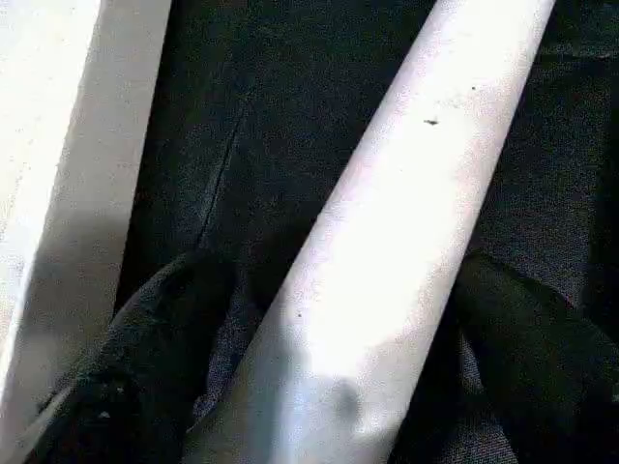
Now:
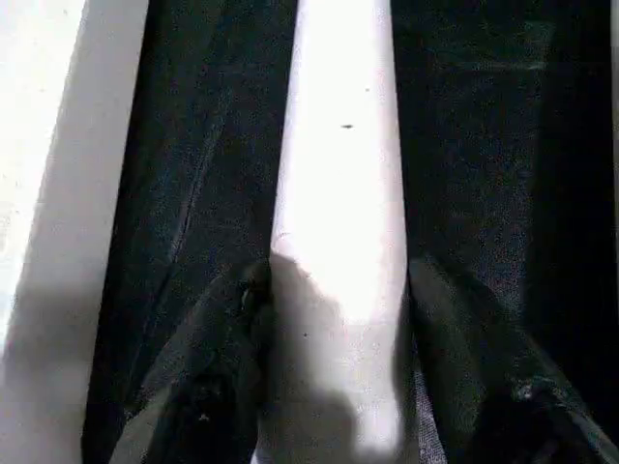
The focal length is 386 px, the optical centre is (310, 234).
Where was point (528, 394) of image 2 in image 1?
on the gripper
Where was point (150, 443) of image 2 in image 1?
on the gripper
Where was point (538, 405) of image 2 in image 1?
on the gripper
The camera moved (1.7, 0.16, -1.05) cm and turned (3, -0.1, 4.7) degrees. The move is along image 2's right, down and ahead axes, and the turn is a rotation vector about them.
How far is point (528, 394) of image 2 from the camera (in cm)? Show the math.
Same point in image 1: it moves with the camera, so can't triangulate
Depth by eye ≈ 6.2 cm
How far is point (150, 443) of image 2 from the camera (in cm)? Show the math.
Same point in image 1: it moves with the camera, so can't triangulate
Depth by eye ≈ 5.6 cm
